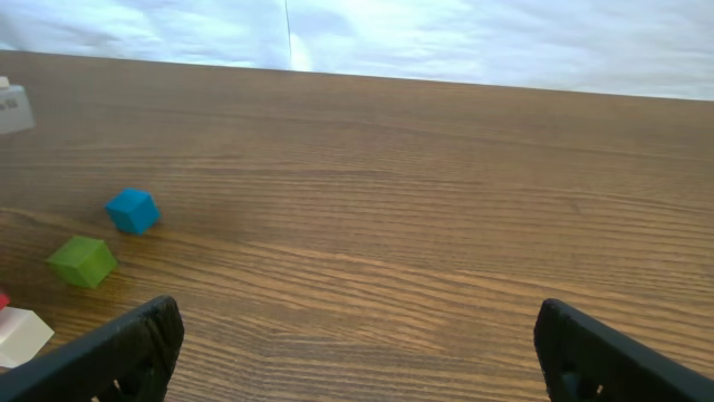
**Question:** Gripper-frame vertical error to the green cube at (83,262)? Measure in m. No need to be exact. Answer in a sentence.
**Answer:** The gripper's vertical error to the green cube at (83,262), expressed in its own frame, is 0.09 m down.

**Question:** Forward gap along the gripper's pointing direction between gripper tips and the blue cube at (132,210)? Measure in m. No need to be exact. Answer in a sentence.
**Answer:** Counting only the direction the gripper points, the blue cube at (132,210) is ahead of the jaw tips by 0.19 m.

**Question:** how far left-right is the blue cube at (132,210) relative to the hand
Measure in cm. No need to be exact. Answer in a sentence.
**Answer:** I need to move sideways to line up with the blue cube at (132,210), and the move is 19 cm to the left.

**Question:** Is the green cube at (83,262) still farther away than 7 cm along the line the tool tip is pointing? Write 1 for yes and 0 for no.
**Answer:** 1

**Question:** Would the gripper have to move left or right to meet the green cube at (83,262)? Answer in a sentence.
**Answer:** To center on the green cube at (83,262), the arm must translate left.

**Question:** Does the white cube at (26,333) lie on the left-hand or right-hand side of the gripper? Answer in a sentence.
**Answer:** The lateral correction needed for the white cube at (26,333) is to the left.

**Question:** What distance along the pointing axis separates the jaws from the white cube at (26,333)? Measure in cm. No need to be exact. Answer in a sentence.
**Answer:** The along-axis distance from the fingertips to the white cube at (26,333) works out to 8 cm.

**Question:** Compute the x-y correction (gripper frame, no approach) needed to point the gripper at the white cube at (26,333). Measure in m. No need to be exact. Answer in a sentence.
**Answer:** To center the white cube at (26,333) on the tool axis, the gripper moves 0.20 m to the left and 0.10 m down.

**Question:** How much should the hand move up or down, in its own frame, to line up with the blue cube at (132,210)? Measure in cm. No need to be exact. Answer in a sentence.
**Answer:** In the gripper's frame, the vertical correction needed to align with the blue cube at (132,210) is 7 cm down.

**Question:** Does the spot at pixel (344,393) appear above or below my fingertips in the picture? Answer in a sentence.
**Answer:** The spot at pixel (344,393) appears below the fingertips in the picture.

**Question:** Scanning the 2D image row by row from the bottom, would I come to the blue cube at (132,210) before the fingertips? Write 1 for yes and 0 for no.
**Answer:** 0.

